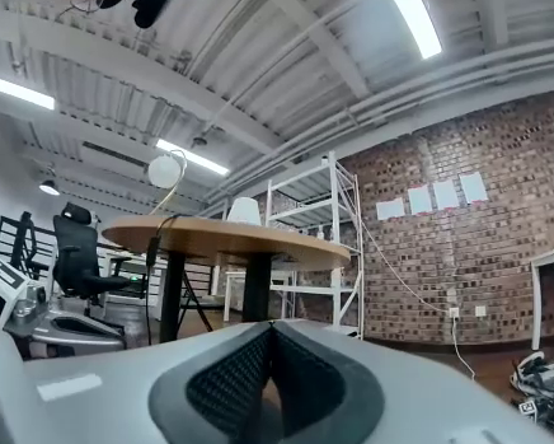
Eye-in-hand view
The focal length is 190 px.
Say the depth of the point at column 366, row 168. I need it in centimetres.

207.0

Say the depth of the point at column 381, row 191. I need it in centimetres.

187.8

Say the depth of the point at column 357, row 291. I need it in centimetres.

174.6

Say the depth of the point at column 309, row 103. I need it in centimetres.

218.8

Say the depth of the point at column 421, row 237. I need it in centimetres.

149.2

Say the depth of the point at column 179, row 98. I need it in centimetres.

174.6

